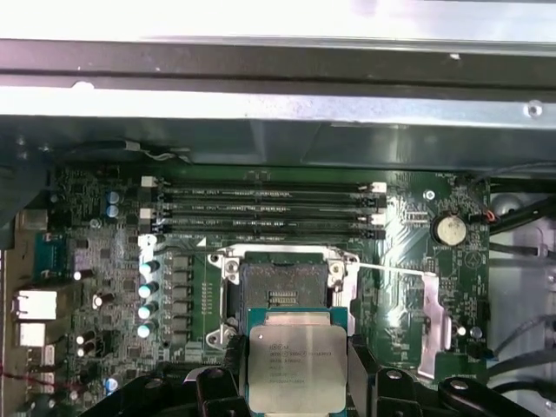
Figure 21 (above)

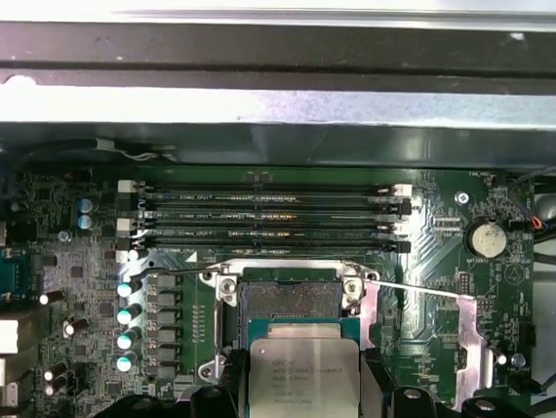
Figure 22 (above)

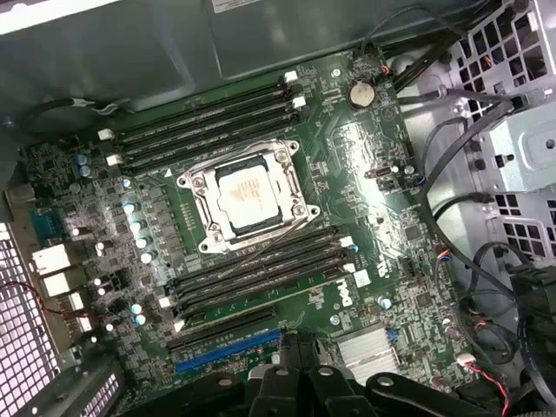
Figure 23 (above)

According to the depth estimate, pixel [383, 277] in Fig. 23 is 29.3 cm from the camera.
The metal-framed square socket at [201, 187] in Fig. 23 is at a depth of 27.4 cm.
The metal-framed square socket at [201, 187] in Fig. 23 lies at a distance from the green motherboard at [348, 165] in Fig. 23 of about 11.7 cm.
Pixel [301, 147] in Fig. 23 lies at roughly 26.9 cm from the camera.
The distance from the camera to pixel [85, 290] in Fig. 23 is 26.4 cm.
